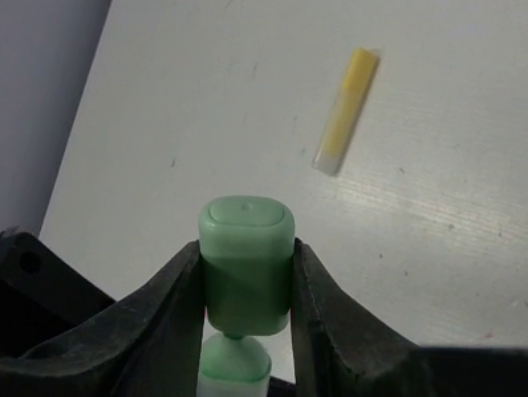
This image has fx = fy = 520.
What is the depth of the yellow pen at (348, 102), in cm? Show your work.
Physical span ≈ 11.9 cm
Opposite edges: (323, 171), (369, 49)
Apparent span = √((369 − 323)² + (171 − 49)²) = 130 px
Depth = focal length × physical span / apparent span = 520 × 11.9 / 130 = 47.6 cm
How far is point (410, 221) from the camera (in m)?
0.436
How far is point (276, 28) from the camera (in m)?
0.559
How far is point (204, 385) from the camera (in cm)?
16.2
